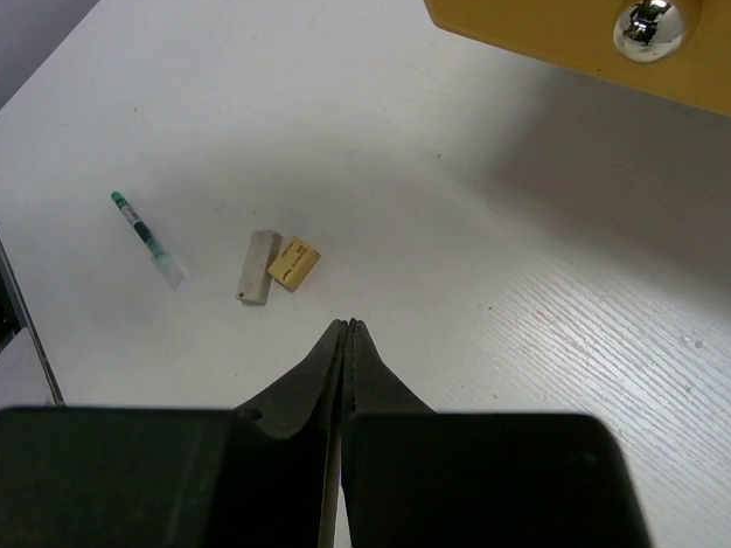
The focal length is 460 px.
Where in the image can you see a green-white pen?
(147, 237)

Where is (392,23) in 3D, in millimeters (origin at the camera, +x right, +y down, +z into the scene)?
(23, -208, 380)

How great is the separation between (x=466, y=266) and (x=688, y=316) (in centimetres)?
11.6

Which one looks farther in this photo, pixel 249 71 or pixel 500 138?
pixel 249 71

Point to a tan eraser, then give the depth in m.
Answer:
[293,262], 0.317 m

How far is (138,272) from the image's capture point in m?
0.394

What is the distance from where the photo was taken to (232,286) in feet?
1.137

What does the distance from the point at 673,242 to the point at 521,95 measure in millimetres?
137

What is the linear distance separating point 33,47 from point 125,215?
0.426 metres

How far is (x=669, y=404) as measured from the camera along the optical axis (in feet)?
0.704

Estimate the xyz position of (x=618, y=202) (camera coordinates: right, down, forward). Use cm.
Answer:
(14.4, -4.0, 25.8)

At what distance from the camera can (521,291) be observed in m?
0.261

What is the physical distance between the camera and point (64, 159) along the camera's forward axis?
1.667 ft

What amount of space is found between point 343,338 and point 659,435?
0.178m

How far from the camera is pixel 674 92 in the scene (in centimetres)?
16.3

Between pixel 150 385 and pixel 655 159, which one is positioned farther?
pixel 150 385

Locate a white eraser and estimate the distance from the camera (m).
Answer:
[258,266], 0.329 m

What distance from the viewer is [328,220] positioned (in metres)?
0.333

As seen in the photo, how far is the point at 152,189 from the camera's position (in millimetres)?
426

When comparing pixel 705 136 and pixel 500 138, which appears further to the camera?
pixel 500 138
